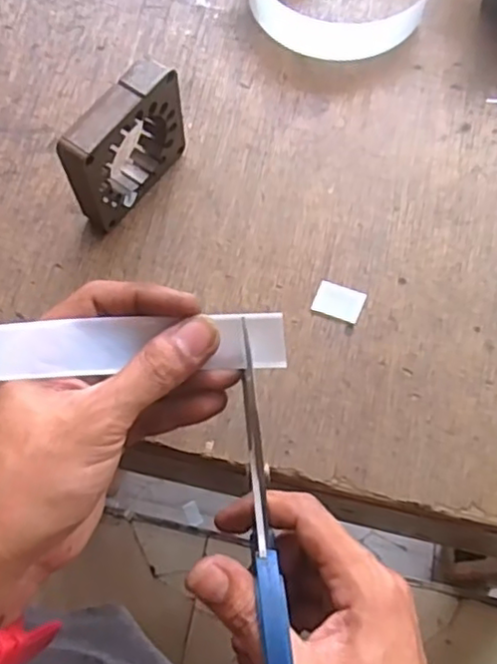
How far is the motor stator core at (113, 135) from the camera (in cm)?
35.6
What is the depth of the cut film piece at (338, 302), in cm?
35.4
